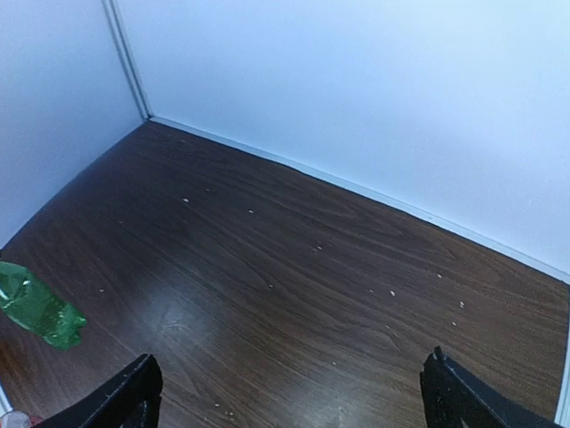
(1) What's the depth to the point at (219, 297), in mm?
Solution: The distance between the lens and the point at (219, 297) is 446 mm.
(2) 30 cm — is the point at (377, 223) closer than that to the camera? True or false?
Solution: False
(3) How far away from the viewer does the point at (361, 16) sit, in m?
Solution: The distance between the lens and the point at (361, 16) is 0.368 m.
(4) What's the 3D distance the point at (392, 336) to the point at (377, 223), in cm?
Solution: The real-world distance between the point at (392, 336) and the point at (377, 223) is approximately 20.2 cm.
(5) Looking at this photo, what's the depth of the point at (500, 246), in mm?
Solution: The distance from the camera to the point at (500, 246) is 462 mm.
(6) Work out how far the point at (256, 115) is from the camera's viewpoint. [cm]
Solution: From where the picture was taken, the point at (256, 115) is about 61.9 cm away.
